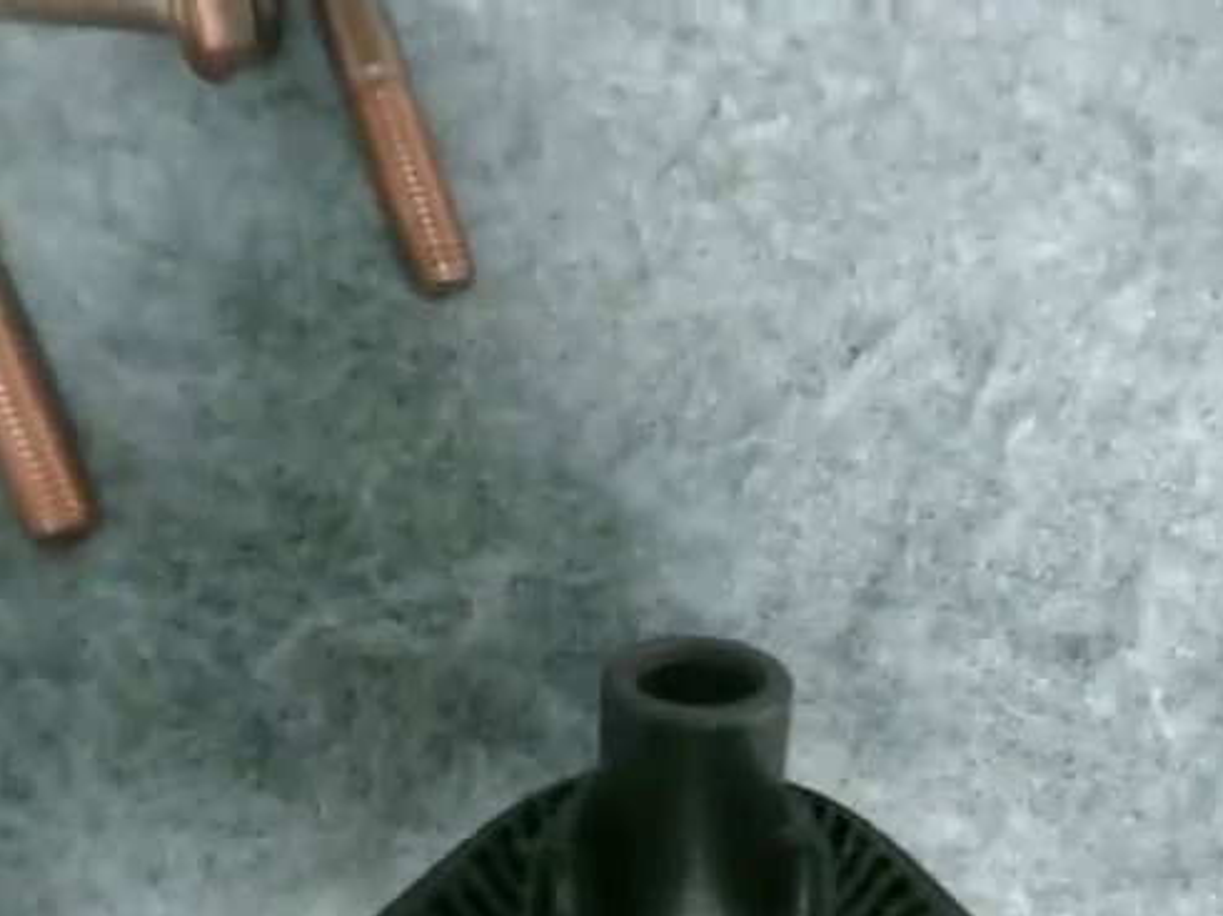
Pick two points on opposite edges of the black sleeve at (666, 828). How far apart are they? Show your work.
Actual size ≈ 2.2 cm
Edges: (572, 828), (789, 828)
Apparent size = 789 - 572 = 217 px
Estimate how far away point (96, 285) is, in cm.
15.1
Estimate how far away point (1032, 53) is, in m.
0.185
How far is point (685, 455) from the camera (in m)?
0.162
